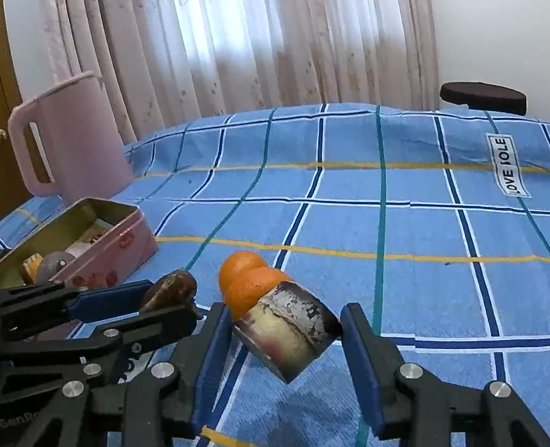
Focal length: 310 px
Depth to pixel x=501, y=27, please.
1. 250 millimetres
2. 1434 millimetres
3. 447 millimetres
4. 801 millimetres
2.
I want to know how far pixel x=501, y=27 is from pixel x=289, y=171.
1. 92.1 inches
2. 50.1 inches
1.
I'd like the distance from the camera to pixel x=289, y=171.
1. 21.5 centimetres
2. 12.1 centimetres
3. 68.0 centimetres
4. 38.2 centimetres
4.
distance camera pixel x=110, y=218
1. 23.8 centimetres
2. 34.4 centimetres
2.
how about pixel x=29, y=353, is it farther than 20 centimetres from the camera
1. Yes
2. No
2.
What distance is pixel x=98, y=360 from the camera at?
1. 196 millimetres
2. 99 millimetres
2.
